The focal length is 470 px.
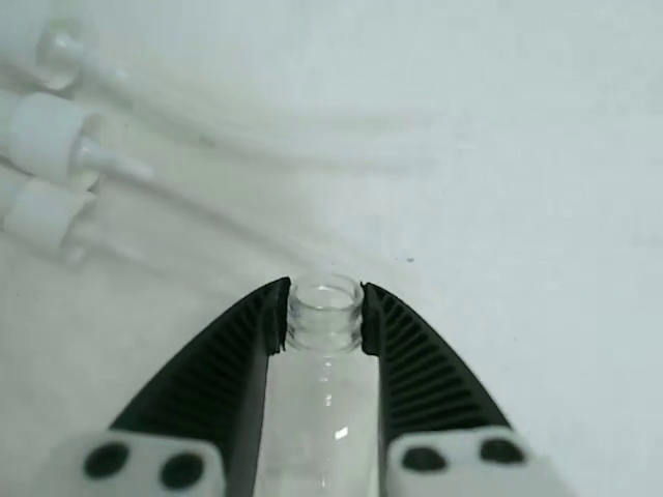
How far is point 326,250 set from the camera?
6.12 inches

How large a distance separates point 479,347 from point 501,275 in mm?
28

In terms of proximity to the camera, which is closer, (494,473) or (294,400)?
(494,473)

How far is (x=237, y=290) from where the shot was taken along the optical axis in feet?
0.52

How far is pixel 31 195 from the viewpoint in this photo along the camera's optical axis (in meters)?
0.13

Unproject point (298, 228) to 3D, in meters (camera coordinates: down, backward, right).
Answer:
(-0.007, -0.152, -0.013)

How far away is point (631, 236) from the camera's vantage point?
0.16 metres

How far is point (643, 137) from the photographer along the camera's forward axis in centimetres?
14.7

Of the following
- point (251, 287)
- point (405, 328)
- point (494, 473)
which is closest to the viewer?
point (494, 473)

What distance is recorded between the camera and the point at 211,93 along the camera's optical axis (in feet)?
0.45

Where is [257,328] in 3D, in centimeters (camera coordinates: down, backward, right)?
(2.0, -11.4, -2.0)

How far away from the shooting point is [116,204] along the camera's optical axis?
14.7 centimetres

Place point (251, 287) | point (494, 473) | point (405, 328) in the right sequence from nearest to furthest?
point (494, 473) < point (405, 328) < point (251, 287)

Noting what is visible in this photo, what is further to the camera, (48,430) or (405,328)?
(48,430)

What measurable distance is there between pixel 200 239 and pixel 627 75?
141mm

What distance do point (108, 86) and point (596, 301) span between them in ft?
0.56

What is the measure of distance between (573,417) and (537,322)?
0.04 m

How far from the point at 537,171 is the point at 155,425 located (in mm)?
129

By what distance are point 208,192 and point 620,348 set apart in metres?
0.15

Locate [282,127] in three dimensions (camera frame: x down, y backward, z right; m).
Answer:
(-0.037, -0.142, -0.018)

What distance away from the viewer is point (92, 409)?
173 mm

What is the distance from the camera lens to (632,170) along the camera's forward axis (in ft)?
0.49
